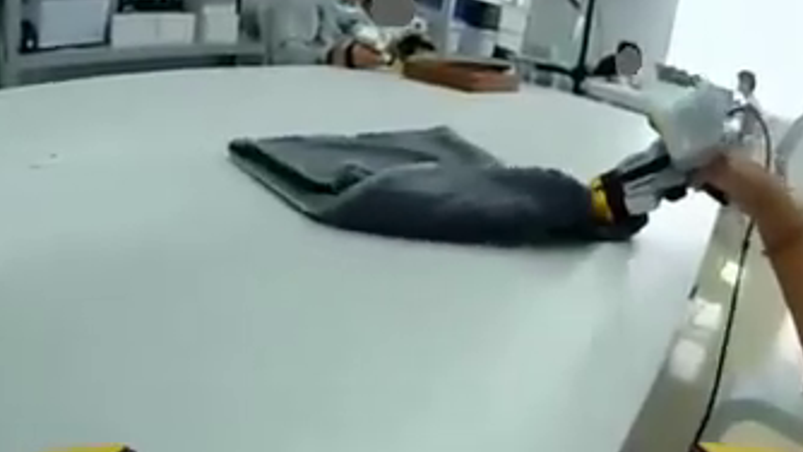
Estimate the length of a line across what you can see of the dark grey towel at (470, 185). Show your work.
True span ≈ 34.2 cm
Edges: (252, 173), (590, 193)
Span in the image = √((590 − 252)² + (193 − 173)²) = 339 px
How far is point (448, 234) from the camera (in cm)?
43.8
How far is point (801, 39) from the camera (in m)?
4.070
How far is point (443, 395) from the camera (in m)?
0.255
